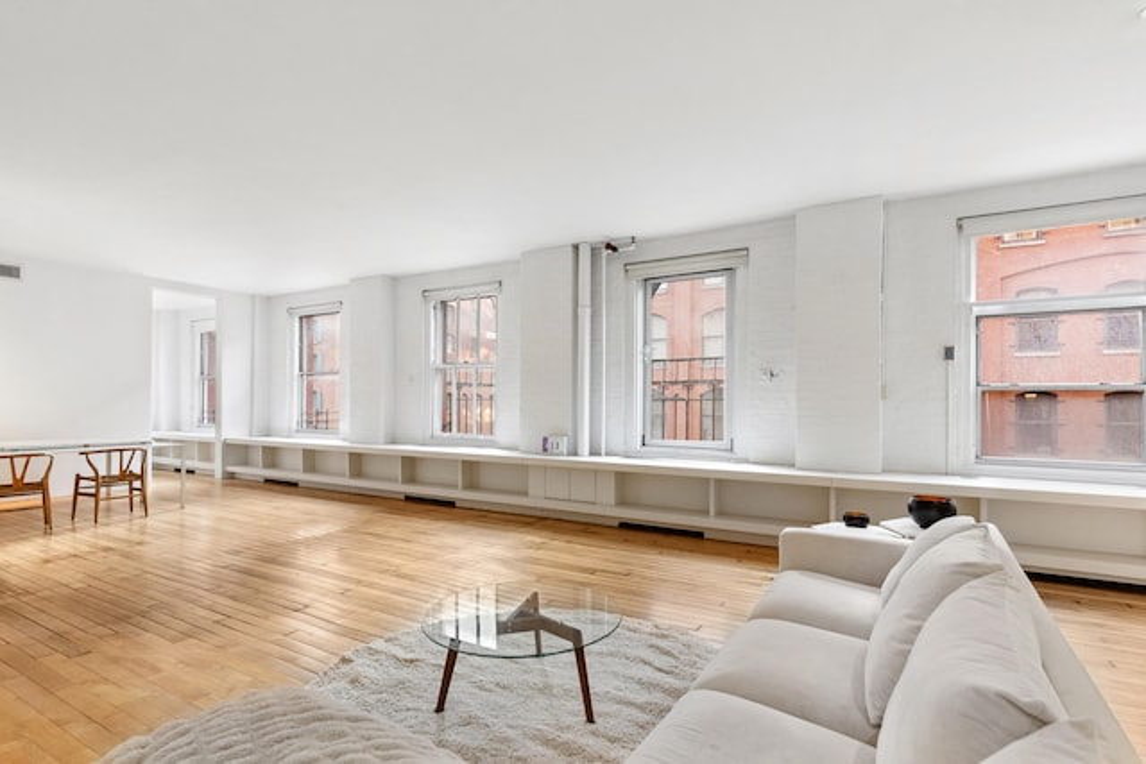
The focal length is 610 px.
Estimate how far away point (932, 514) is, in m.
2.98
